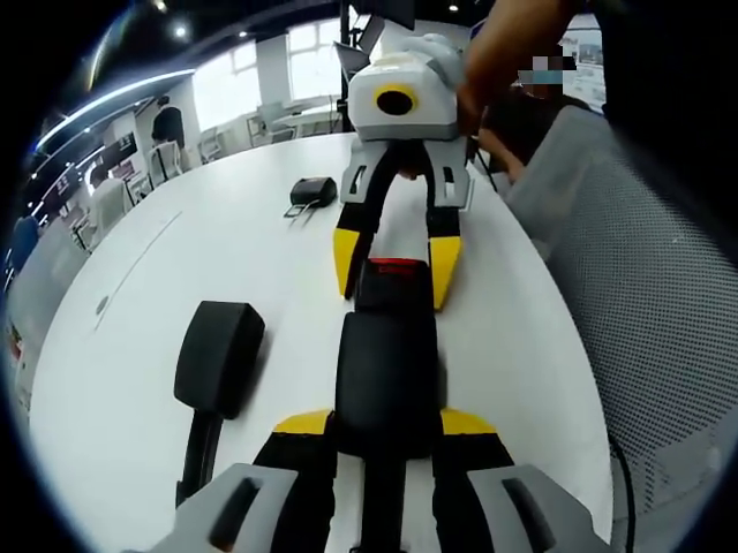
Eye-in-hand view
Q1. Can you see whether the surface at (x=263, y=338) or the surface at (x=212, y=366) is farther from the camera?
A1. the surface at (x=263, y=338)

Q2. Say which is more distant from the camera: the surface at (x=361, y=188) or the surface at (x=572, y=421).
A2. the surface at (x=361, y=188)

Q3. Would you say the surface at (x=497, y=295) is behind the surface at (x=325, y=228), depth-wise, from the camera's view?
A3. no

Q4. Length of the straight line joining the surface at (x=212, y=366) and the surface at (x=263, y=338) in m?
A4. 0.05 m

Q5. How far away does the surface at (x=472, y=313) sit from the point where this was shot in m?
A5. 0.17 m

